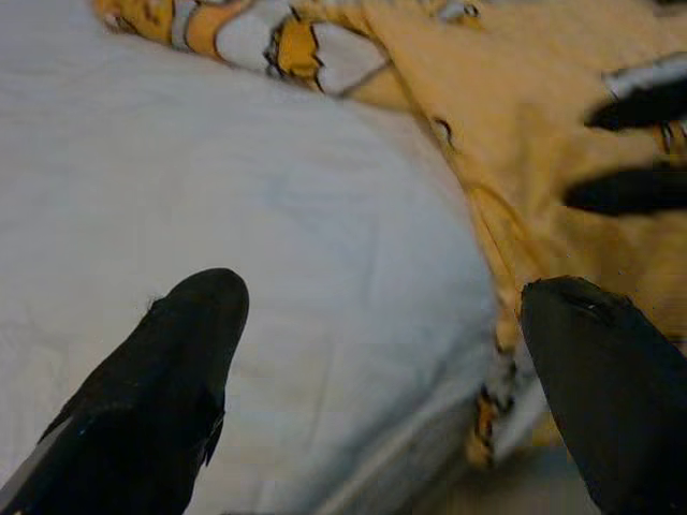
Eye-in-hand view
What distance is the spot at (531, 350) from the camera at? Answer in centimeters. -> Approx. 9.7 cm
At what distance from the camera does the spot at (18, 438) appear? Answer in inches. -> Approx. 11.3 in
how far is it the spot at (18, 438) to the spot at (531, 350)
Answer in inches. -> Approx. 13.1 in
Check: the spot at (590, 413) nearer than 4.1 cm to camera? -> No
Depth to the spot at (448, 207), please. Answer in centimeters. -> Approx. 39.3 cm
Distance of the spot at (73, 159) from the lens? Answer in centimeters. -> Approx. 47.9 cm
